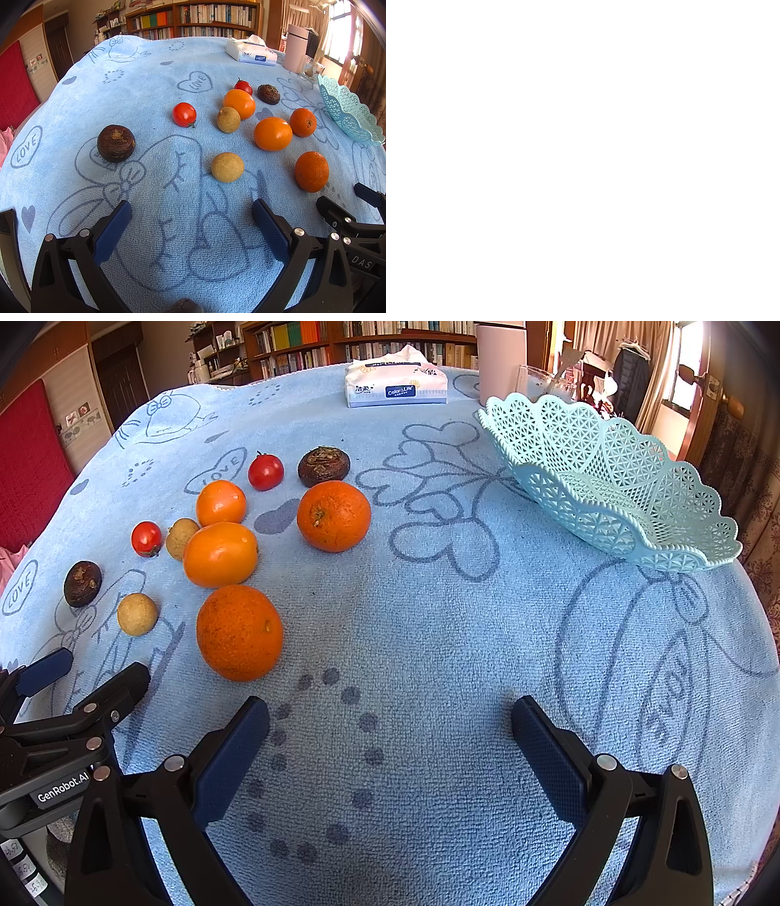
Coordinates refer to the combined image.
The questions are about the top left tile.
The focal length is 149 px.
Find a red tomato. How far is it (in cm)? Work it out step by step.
Location: (184, 114)
Opposite edges: (176, 104), (191, 124)
Span in pixels = √((191 - 176)² + (124 - 104)²) = 25 px
Real span ≈ 2.6 cm
Depth = focal length · real span / span in pixels = 149 · 2.6 / 25 = 15.5 cm
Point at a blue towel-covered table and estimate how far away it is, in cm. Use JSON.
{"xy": [157, 79], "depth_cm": 23.5}
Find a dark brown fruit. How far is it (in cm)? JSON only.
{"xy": [116, 143], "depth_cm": 12.5}
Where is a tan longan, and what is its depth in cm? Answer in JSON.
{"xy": [227, 166], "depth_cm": 11.1}
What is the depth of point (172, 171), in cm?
12.8
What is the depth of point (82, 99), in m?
0.20
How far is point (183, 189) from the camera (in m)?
0.12
